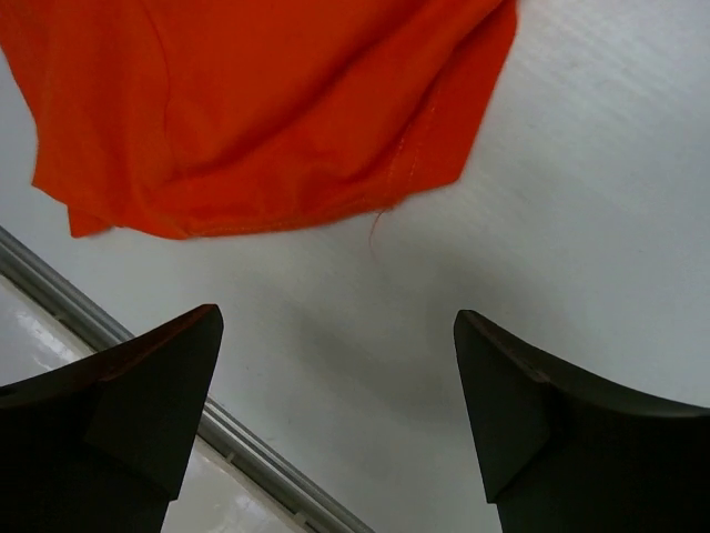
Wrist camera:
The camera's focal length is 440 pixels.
How far back from the lens is the spot at column 123, row 262? (in inches)
~9.8 inches
Figure out whether the spot at column 363, row 392 or the spot at column 156, row 383 is nearer the camera.
the spot at column 156, row 383
Looking at this photo, what's the depth of the spot at column 9, row 168? (in inches)
~10.0 inches
Looking at this photo, what's the depth of the spot at column 452, row 341? (in inches)
~8.0 inches
please estimate depth for the spot at column 7, row 359
(in inches)
~11.5 inches
